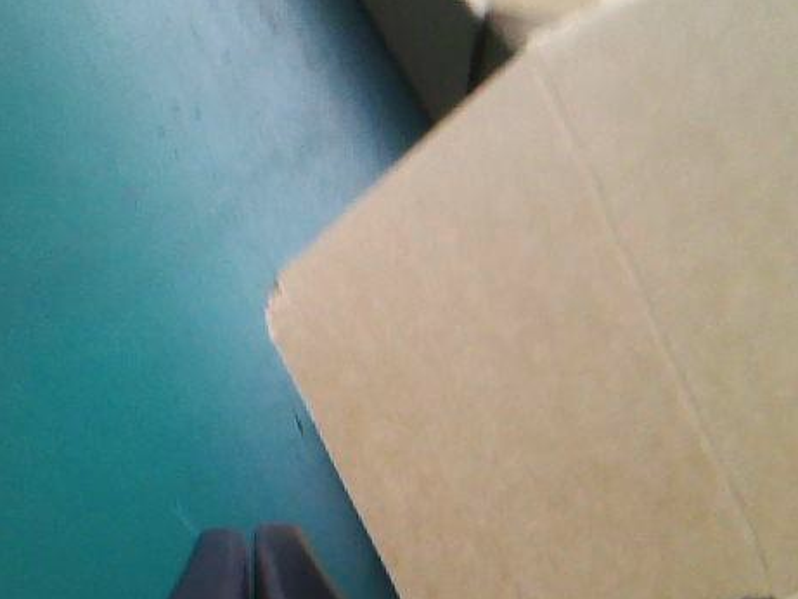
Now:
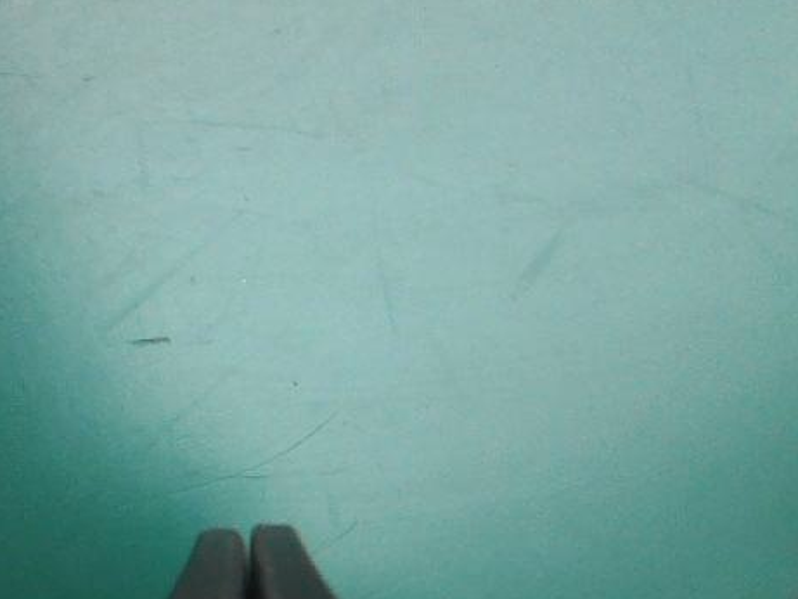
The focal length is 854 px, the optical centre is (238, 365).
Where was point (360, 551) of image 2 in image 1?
out of view
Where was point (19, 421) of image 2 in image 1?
[336, 535]
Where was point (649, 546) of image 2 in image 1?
out of view
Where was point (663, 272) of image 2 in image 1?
out of view
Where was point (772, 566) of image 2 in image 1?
out of view
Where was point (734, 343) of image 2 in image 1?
out of view
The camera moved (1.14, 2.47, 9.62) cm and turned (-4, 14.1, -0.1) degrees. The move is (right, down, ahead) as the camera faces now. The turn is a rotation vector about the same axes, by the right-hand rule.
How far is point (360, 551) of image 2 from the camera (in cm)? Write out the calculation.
In image 1: out of view, so can't triangulate
Depth by eye ≈ 20.1 cm
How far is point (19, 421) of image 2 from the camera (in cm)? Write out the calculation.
In image 1: (336, 535)
Lens distortion: small
Corrected for the turn = (336, 535) rotated by (4, -14.1, 0.1) degrees = (125, 474)
Parallax in x = 125 − 19 = 106 px
Pixels from centre = 125 − 238 = -113 px
Depth = (focal length × move right − pixels from centre × move ahead) ÷ parallax = (854 × 1.14 − (-113) × 9.62) ÷ 106 = (973.56 − (-1087.06)) ÷ 106 = 2060.62 ÷ 106 = 19.4 cm
